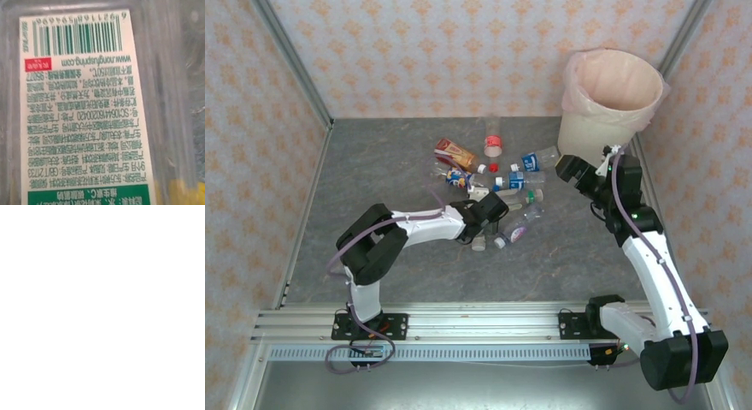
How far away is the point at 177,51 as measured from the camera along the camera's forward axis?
13.1 centimetres

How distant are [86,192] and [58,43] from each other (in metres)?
0.033

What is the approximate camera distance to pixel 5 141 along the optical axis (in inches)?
2.47

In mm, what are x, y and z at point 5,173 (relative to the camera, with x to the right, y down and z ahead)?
(-23, 17, 63)

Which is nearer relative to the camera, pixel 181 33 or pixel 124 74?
pixel 124 74

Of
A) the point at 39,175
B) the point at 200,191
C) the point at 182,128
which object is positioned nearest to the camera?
the point at 39,175

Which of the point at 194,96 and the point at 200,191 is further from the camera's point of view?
the point at 194,96

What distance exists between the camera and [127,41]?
0.209 feet

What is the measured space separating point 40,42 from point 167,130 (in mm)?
82

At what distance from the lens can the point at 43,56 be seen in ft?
0.199

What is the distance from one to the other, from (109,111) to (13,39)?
28 mm

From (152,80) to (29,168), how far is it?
0.034 metres

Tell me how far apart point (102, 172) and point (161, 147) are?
1.4cm

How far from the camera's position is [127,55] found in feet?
0.209

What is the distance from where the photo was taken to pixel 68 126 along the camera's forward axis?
6.1cm

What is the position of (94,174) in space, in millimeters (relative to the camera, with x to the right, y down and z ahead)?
(-2, 16, 62)

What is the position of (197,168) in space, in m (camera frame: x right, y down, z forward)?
(0.040, 0.028, 0.128)

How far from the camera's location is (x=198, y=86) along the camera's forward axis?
131 millimetres

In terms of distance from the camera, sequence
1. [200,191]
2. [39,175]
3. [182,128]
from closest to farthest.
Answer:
[39,175] → [200,191] → [182,128]

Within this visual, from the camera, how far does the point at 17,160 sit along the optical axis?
0.061 metres

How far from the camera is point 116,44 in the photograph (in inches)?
2.49
